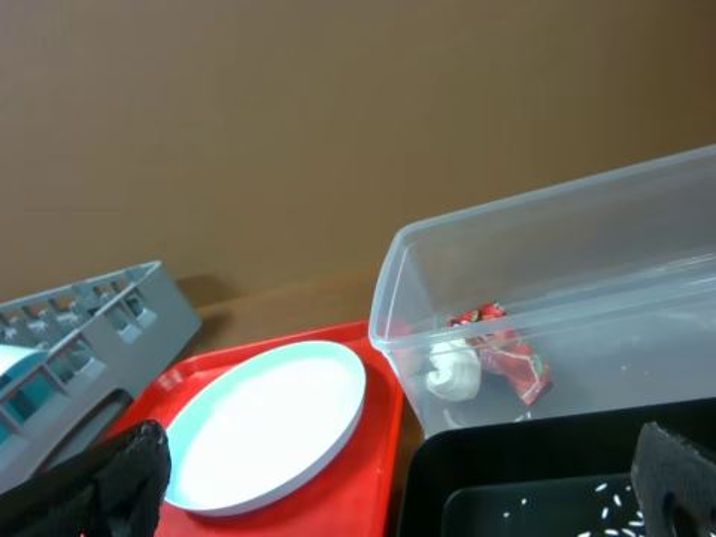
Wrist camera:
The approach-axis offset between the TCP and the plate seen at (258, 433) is 9.4 in.
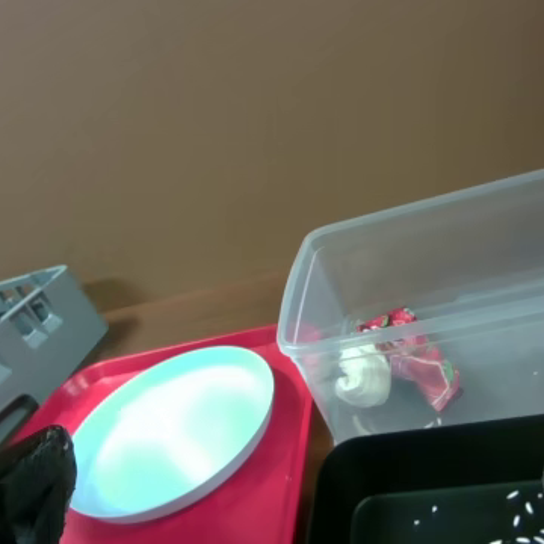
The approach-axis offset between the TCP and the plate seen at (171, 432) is 9.7 in.
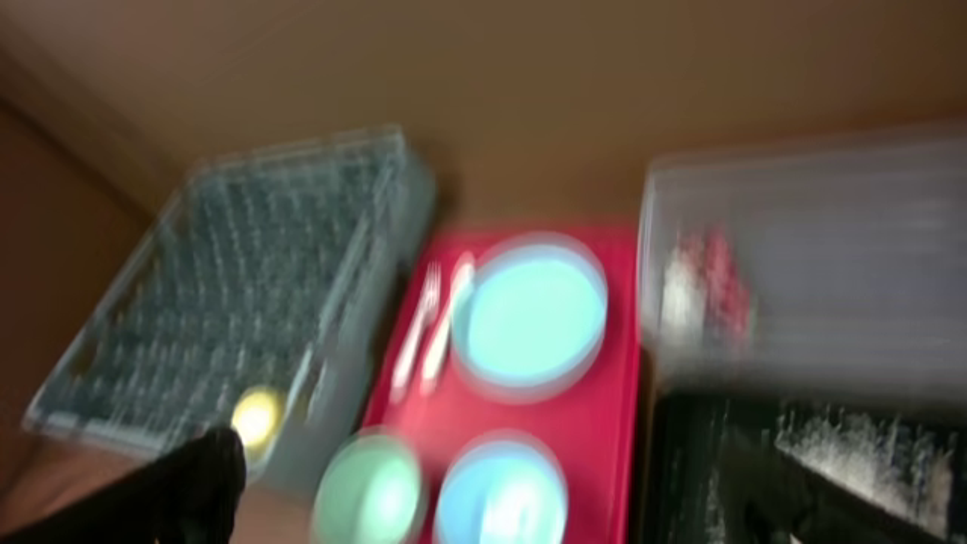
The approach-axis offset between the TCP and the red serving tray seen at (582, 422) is 12.1 in.
